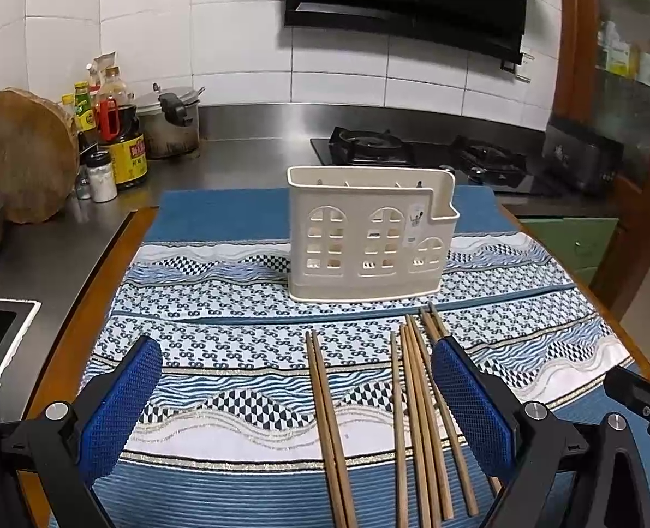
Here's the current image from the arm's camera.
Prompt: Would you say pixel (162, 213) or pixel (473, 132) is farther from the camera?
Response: pixel (473, 132)

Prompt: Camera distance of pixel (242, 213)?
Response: approximately 55.3 cm

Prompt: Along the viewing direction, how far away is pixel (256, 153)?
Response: approximately 91.2 cm

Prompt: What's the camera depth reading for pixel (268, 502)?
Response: approximately 20.6 cm

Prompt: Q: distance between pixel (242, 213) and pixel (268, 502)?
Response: approximately 44.9 cm

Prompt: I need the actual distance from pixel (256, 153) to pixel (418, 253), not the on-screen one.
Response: approximately 68.8 cm

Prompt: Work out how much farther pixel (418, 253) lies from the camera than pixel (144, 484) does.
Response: approximately 17.7 cm

